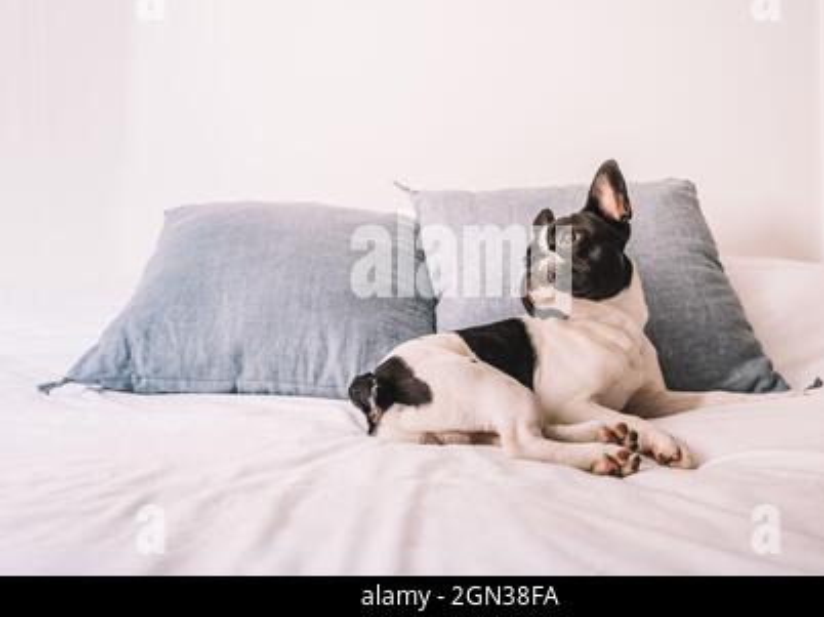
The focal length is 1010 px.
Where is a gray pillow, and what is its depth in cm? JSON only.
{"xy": [261, 302], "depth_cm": 136.2}
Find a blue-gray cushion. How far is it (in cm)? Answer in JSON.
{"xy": [661, 259], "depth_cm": 136.3}
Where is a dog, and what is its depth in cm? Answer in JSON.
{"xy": [546, 361], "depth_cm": 116.3}
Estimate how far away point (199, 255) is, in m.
1.42
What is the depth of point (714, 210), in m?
1.85
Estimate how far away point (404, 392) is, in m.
1.09
